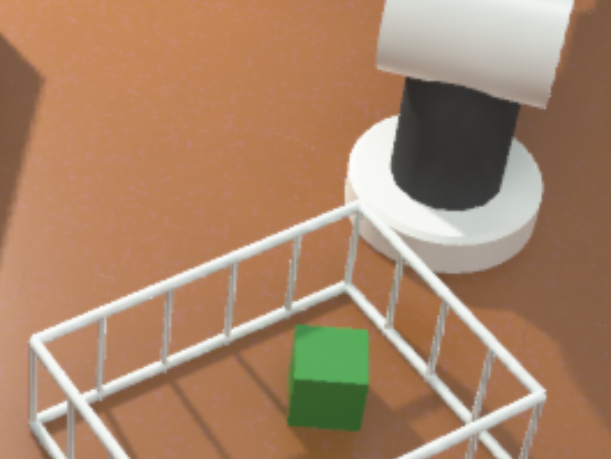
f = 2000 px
- Could you estimate how far the spot at (350,397) is from the camera? I need it in m. Tell me briefly.
- Roughly 1.24 metres.
- Estimate depth: the cube at (327,379). I need it in m. Answer in a sentence.
- It's roughly 1.23 metres from the lens.
- Is the spot at (561,404) nearer the camera than the spot at (373,5), or is it the reverse? Answer in a sentence.
- The spot at (561,404) is closer to the camera.
- Not the pixel distance, the real one: how far is the cube at (327,379) from the spot at (177,52)? I need it in m. Tell me briefly.
- Roughly 0.37 metres.
- Which of these two is further from the camera: the spot at (258,142), the spot at (315,339)? Answer in a sentence.
- It would be the spot at (258,142).
